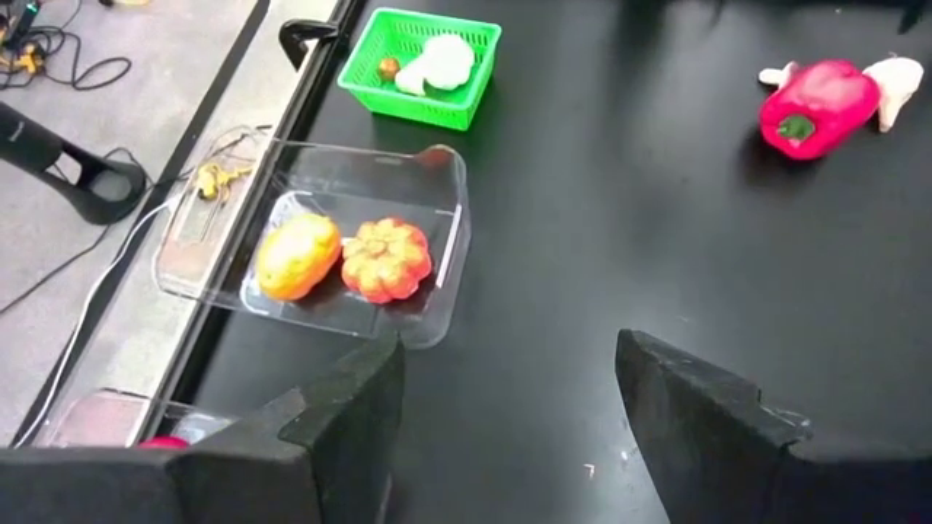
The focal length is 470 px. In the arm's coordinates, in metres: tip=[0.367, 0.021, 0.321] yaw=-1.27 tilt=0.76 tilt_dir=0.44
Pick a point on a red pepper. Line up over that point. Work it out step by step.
Red pepper: at (826, 101)
Going straight down, the gripper lands at: (535, 435)
Offset right in the picture ≈ 0.264 m
Offset up in the picture ≈ 0.260 m
Picture right, in the arm's axes = (cos(yaw), sin(yaw)) = (cos(-1.27), sin(-1.27)) = (0.296, -0.955)
Picture up, in the arm's axes = (-sin(yaw), cos(yaw)) = (0.955, 0.296)
Move = offset right * picture right + offset up * picture up = 0.264 * (0.296, -0.955) + 0.260 * (0.955, 0.296) = (0.326, -0.175) m
Goal = tip + move = (0.367, 0.021) + (0.326, -0.175) = (0.693, -0.154) m
Length of the move = sqrt(0.326^2 + (-0.175)^2) = 0.370 m
Lined up already (within 0.02 m)? 0.370 >= 0.02, so no
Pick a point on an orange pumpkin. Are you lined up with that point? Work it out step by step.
Orange pumpkin: at (386, 256)
Going straight down, the gripper lands at: (535, 435)
Offset right in the picture ≈ -0.122 m
Offset up in the picture ≈ 0.148 m
Picture right, in the arm's axes = (cos(yaw), sin(yaw)) = (cos(-1.27), sin(-1.27)) = (0.296, -0.955)
Picture up, in the arm's axes = (-sin(yaw), cos(yaw)) = (0.955, 0.296)
Move = offset right * picture right + offset up * picture up = -0.122 * (0.296, -0.955) + 0.148 * (0.955, 0.296) = (0.105, 0.160) m
Goal = tip + move = (0.367, 0.021) + (0.105, 0.160) = (0.472, 0.181) m
Length of the move = sqrt(0.105^2 + 0.160^2) = 0.191 m
Lined up (within 0.02 m)? 0.191 >= 0.02, so no
